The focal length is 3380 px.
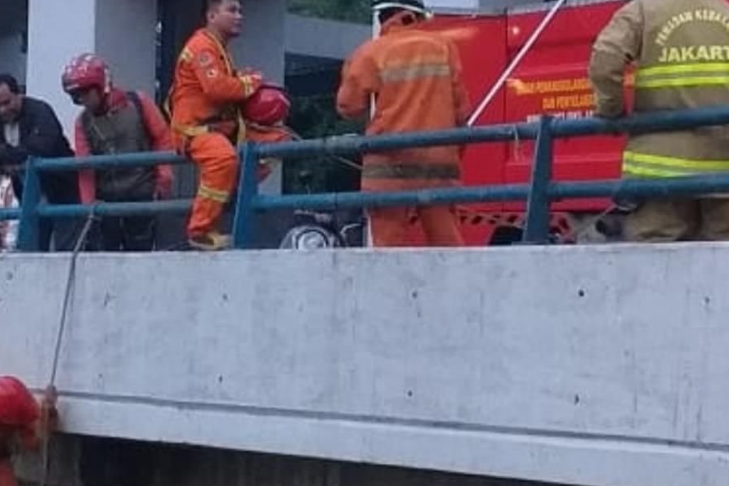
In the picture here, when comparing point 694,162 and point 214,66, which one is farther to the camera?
point 214,66

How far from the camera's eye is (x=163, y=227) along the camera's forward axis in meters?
20.2

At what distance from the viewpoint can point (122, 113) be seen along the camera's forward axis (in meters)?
19.2

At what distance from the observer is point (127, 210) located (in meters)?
17.1

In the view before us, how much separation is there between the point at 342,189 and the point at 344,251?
1187 cm

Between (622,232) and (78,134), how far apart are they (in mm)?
5932

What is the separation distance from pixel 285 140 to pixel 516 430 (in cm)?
434

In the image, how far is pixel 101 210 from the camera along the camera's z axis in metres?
17.4

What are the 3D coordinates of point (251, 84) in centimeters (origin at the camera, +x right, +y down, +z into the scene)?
(-57, -80, 1706)

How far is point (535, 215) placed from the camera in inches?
531

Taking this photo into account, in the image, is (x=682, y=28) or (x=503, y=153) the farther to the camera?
(x=503, y=153)

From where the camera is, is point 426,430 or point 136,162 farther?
point 136,162

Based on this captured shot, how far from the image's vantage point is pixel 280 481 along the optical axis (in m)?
16.2

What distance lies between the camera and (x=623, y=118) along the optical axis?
501 inches

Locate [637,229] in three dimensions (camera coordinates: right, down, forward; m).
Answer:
(1.03, -0.05, 12.78)

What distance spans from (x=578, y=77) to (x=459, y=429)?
5.63 m

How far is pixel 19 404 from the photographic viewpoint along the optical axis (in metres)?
17.0

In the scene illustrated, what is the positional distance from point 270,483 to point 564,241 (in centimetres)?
187

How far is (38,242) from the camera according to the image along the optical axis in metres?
18.7

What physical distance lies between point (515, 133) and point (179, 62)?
3956 mm

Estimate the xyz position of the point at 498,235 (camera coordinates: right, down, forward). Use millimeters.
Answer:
(740, -40, 18614)
